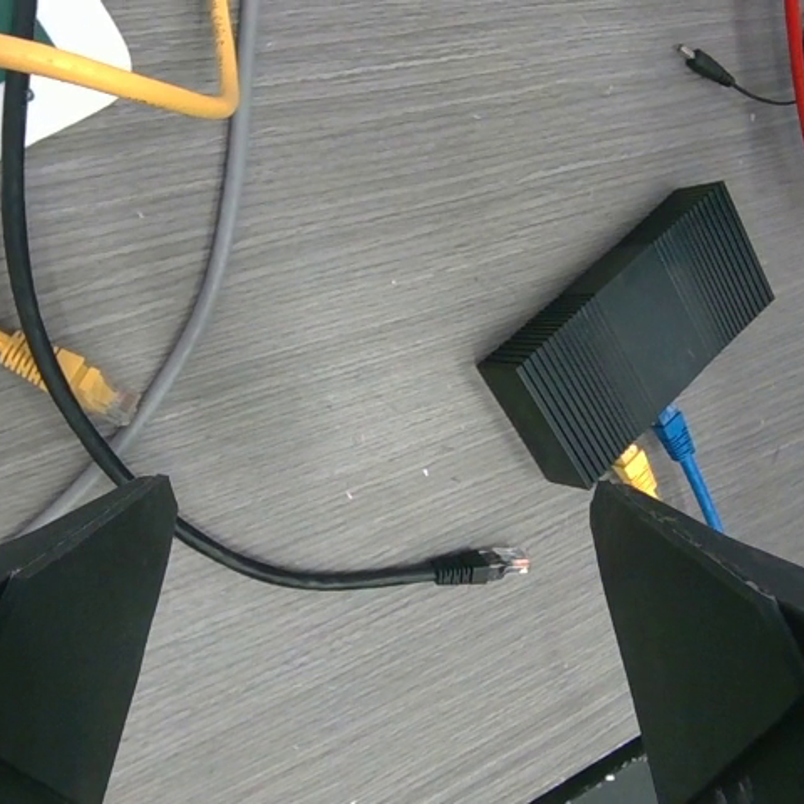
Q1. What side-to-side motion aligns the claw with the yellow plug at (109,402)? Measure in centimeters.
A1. About 8.9 centimeters to the left, I think.

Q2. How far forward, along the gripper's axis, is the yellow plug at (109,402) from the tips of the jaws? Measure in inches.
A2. 2.7 inches ahead.

